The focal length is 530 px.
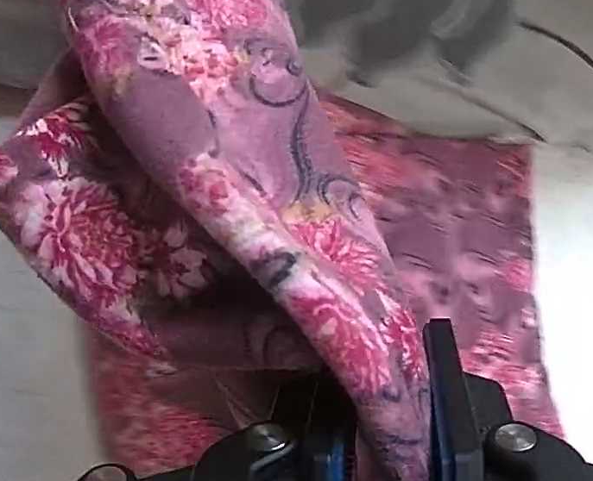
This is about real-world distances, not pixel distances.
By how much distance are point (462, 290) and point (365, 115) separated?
0.377 feet

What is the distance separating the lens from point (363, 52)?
264 millimetres

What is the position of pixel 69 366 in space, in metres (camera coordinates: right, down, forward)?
(-0.108, 0.060, 0.230)

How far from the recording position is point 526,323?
11.87 inches

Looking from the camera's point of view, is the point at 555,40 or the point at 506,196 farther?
the point at 506,196

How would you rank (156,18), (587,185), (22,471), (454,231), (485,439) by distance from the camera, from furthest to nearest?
(587,185), (454,231), (22,471), (156,18), (485,439)

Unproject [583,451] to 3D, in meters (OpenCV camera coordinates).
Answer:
(0.191, 0.152, 0.309)

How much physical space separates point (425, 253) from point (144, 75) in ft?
0.756

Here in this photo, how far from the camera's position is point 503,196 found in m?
0.320

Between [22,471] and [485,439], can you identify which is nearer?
[485,439]

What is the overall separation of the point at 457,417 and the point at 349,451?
0.73 inches

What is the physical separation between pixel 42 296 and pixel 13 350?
3.0 centimetres

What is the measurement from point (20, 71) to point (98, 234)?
0.661ft

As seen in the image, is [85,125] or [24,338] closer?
[85,125]

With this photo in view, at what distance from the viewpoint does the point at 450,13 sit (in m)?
0.249

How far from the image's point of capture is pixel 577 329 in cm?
33.1

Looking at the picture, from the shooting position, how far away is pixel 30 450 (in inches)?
8.42

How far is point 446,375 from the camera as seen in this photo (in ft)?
0.300

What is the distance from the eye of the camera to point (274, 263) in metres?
0.080

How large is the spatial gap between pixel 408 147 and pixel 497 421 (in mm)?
236

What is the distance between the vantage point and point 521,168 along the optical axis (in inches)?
12.87

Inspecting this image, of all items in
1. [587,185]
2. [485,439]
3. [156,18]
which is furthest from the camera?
[587,185]

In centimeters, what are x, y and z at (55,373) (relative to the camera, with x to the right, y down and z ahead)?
(-11.5, 6.3, 22.8)
